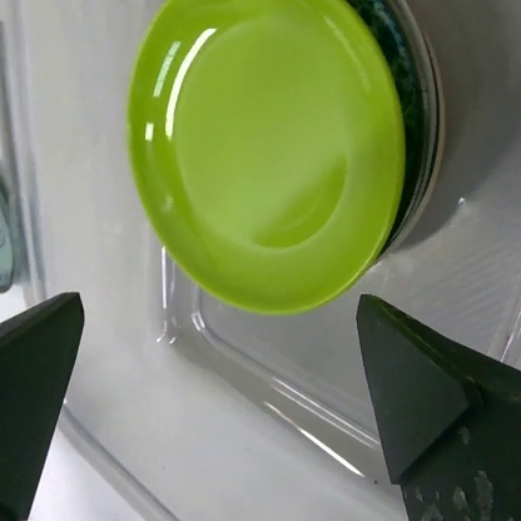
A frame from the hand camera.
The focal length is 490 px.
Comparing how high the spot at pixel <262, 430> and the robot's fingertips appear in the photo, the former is lower.
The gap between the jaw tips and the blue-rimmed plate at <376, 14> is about 4.2 inches.
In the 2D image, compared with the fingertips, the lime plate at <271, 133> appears higher.
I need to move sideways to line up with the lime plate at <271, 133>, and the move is 0.8 inches right.
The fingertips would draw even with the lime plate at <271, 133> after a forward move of 3.4 inches.
